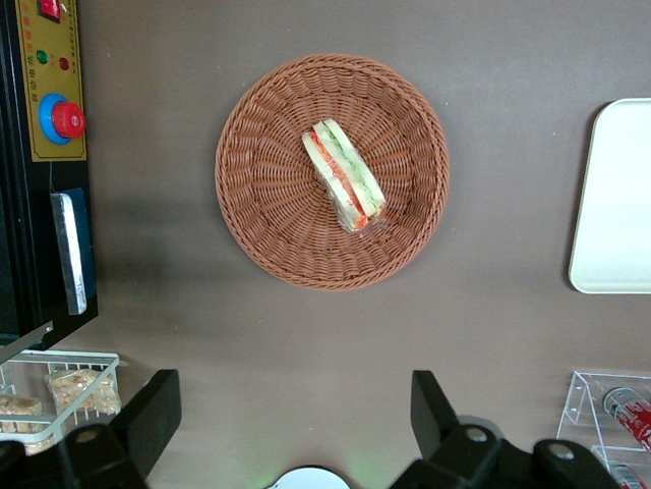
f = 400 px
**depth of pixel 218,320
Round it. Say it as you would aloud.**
Sixty-two centimetres

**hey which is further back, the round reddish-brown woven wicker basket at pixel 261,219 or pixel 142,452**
The round reddish-brown woven wicker basket at pixel 261,219

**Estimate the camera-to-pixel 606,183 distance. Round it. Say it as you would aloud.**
Fifty-three centimetres

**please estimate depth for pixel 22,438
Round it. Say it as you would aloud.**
Forty-six centimetres

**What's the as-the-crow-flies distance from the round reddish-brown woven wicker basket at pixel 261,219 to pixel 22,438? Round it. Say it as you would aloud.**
Thirty-nine centimetres

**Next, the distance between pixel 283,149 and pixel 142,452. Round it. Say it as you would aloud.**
Forty-five centimetres

